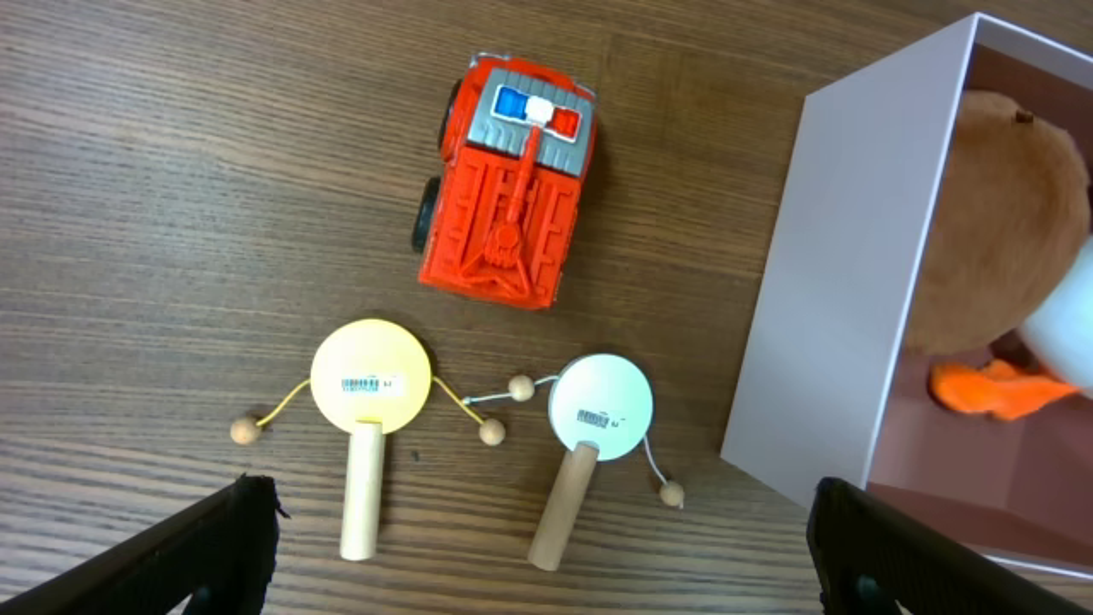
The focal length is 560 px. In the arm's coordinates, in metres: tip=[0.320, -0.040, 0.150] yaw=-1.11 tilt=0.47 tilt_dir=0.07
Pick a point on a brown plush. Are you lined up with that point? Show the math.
Brown plush: pixel (1011, 212)
Spot straight below the gripper: (477, 372)
Gap right in the image: about 0.200 m
Gap up in the image: about 0.070 m
Image right, in the arm's axes = (cos(yaw), sin(yaw)) = (cos(-1.11), sin(-1.11)) = (0.445, -0.896)
Image up, in the arm's axes = (-sin(yaw), cos(yaw)) = (0.896, 0.445)
Move = gap right * image right + gap up * image up = 0.200 * (0.445, -0.896) + 0.070 * (0.896, 0.445) = (0.152, -0.148) m
Goal = tip + move = (0.320, -0.040) + (0.152, -0.148) = (0.472, -0.188) m
Length of the move = sqrt(0.152^2 + (-0.148)^2) = 0.212 m
Lined up (within 0.02 m)? 0.212 >= 0.02, so no
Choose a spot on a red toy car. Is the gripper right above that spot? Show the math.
Red toy car: pixel (518, 128)
Spot straight below the gripper: (477, 372)
Gap right in the image: about 0.009 m
Gap up in the image: about 0.092 m
Image right, in the arm's axes = (cos(yaw), sin(yaw)) = (cos(-1.11), sin(-1.11)) = (0.445, -0.896)
Image up, in the arm's axes = (-sin(yaw), cos(yaw)) = (0.896, 0.445)
Move = gap right * image right + gap up * image up = 0.009 * (0.445, -0.896) + 0.092 * (0.896, 0.445) = (0.086, 0.033) m
Goal = tip + move = (0.320, -0.040) + (0.086, 0.033) = (0.406, -0.007) m
Length of the move = sqrt(0.086^2 + 0.033^2) = 0.092 m
Lined up (within 0.02 m)? 0.092 >= 0.02, so no
